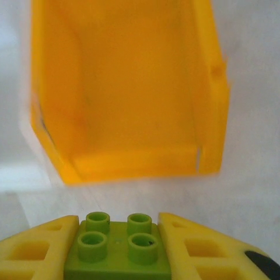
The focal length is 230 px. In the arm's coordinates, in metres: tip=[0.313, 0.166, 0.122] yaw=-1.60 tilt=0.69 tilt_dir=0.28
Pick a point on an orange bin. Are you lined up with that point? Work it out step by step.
Orange bin: pixel (126, 164)
Spot straight below the gripper: (116, 227)
Offset right in the picture ≈ -0.009 m, ignoring height (the point only appears right of the landing spot because of the viewpoint)
Offset up in the picture ≈ 0.032 m
Picture right, in the arm's axes = (cos(yaw), sin(yaw)) = (cos(-1.60), sin(-1.60)) = (-0.029, -1.000)
Picture up, in the arm's axes = (-sin(yaw), cos(yaw)) = (1.000, -0.029)
Move = offset right · picture right + offset up · picture up = -0.009 · (-0.029, -1.000) + 0.032 · (1.000, -0.029) = (0.032, 0.008) m
Target = tip + move = (0.313, 0.166) + (0.032, 0.008) = (0.345, 0.174) m
Length of the move = √(0.032² + 0.008²) = 0.033 m
Lined up (within 0.02 m)? 0.033 ≥ 0.02, so no
